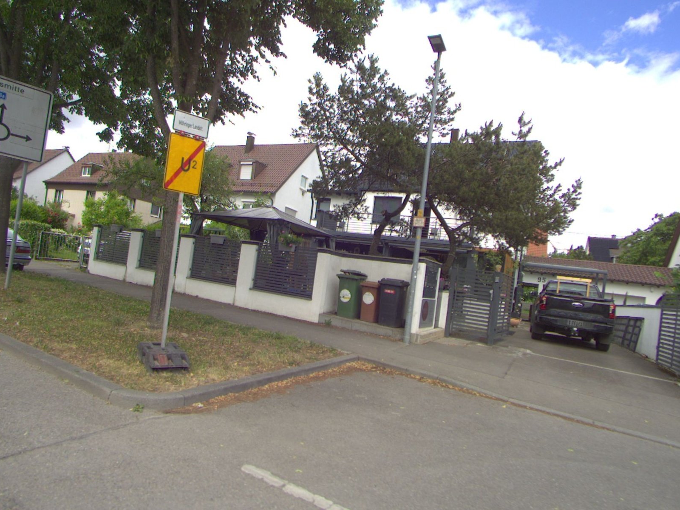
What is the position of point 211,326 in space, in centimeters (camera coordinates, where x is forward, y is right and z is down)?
(773, -241, 129)

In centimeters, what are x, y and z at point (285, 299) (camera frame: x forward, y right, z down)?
(1061, -139, 110)

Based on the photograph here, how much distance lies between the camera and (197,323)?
7.78 meters

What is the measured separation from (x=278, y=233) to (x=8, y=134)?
700 centimetres

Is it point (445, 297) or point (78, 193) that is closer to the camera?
point (445, 297)

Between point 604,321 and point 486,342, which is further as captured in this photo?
point 604,321

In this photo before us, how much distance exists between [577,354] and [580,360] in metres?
1.01

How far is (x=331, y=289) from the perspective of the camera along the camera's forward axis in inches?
417

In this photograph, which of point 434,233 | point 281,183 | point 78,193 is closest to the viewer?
point 434,233

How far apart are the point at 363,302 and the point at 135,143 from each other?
8425 mm

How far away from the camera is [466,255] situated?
18.5 m

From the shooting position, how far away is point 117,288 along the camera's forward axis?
12003mm

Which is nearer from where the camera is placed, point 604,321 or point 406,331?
point 406,331

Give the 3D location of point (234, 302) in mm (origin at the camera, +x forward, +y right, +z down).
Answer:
(11424, -2901, 1271)

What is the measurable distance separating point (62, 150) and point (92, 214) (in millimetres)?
29448

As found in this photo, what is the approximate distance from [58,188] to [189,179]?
150 feet

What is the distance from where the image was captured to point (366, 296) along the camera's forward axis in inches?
386

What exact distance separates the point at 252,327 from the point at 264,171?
25.9m

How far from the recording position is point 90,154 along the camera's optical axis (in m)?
45.9

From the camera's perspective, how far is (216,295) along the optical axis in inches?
464

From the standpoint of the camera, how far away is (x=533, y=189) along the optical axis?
30.9 feet

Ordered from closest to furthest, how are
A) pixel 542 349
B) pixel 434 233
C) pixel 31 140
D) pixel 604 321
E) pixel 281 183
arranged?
pixel 31 140 → pixel 542 349 → pixel 604 321 → pixel 434 233 → pixel 281 183

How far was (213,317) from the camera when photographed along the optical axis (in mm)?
8723
